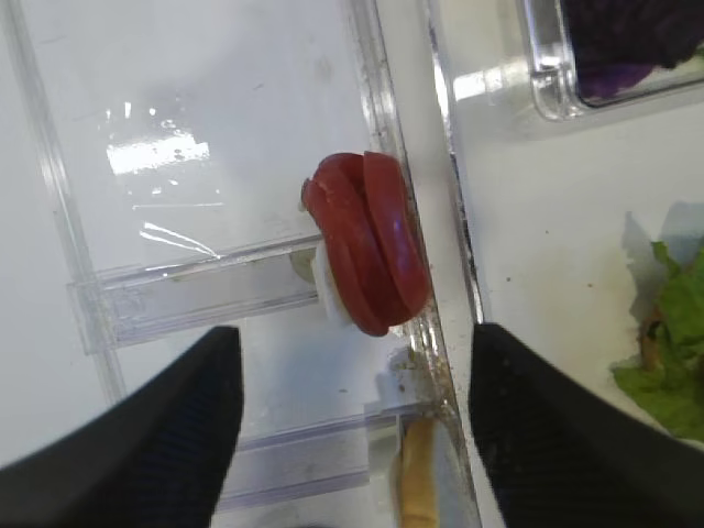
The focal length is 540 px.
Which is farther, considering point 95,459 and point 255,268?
point 255,268

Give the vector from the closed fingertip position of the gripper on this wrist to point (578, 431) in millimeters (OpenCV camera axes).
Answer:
(30, -2, -47)

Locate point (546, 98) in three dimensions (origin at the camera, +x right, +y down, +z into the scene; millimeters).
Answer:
(94, -68, 263)

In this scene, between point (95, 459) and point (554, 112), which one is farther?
point (554, 112)

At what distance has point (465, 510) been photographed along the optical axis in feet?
0.959

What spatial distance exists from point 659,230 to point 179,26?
25.8 centimetres

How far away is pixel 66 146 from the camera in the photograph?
27.8cm

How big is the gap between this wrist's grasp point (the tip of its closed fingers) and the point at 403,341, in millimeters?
167

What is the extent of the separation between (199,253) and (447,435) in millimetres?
153

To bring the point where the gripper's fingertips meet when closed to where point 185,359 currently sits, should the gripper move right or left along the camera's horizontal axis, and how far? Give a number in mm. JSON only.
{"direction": "left", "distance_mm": 32}

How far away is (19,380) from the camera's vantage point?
0.965ft

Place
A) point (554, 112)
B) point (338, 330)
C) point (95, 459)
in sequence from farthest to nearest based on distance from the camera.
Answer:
1. point (338, 330)
2. point (554, 112)
3. point (95, 459)

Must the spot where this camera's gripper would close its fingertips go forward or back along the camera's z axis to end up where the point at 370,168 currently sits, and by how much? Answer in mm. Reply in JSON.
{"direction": "forward", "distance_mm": 103}

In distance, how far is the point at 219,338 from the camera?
0.110 m

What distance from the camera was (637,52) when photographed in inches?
9.68

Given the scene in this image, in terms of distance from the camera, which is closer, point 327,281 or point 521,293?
point 327,281

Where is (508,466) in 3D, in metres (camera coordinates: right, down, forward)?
(0.028, 0.041, 0.097)

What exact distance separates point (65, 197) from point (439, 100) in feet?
0.648

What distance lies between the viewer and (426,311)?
0.923ft

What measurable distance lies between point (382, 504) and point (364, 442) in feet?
0.148

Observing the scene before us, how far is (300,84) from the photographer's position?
0.269 m

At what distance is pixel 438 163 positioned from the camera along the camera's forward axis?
0.270m

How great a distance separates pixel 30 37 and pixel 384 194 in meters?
0.200

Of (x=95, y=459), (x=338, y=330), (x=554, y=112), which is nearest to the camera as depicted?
(x=95, y=459)

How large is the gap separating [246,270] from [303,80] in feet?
0.331

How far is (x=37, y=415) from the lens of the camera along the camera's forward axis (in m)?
0.296

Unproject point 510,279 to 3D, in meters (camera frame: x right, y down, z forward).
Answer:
(0.081, 0.021, 0.276)
